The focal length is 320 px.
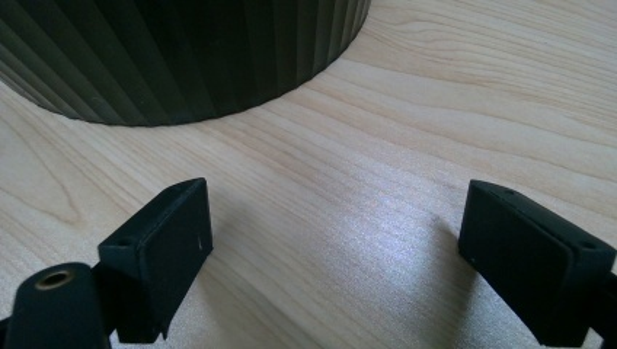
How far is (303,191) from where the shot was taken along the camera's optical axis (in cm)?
11.0

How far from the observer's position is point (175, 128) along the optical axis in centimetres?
12.3

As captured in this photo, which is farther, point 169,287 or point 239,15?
point 239,15

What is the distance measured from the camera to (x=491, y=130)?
4.83 inches

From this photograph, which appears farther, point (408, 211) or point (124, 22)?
point (408, 211)

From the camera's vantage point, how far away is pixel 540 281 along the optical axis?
0.211 ft

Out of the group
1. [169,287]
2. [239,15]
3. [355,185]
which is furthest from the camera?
[355,185]

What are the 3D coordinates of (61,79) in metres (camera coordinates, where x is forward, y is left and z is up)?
(0.101, 0.079, 0.031)

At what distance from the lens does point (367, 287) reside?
94 millimetres

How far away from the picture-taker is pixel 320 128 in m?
0.12

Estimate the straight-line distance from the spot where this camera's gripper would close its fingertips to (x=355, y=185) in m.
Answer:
0.009

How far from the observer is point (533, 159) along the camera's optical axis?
11.6 centimetres

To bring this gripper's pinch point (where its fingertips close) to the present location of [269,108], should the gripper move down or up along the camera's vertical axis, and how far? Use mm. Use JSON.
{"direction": "up", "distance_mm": 33}

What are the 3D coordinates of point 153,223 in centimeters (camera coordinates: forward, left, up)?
(6.2, 3.1, -1.0)

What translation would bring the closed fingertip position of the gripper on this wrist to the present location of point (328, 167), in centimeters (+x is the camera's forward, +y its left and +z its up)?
(0.2, 0.2, 0.9)

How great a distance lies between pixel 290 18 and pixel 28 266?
113 mm

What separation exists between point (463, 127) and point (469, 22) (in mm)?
67

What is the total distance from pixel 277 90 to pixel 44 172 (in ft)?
0.29

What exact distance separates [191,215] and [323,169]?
5.2 centimetres

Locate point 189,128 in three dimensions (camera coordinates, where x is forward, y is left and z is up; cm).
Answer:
(12.3, 4.6, 1.8)

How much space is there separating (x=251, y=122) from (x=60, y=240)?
74 millimetres

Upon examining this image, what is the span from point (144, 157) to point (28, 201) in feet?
0.13

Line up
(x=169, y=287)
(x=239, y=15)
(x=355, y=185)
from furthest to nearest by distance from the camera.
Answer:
(x=355, y=185), (x=239, y=15), (x=169, y=287)

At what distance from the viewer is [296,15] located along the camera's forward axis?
4.00 inches

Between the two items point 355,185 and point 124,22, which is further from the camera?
point 355,185

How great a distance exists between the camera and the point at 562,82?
13.5 centimetres

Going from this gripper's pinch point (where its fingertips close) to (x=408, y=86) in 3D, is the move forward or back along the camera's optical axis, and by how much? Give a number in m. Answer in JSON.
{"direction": "forward", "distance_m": 0.021}
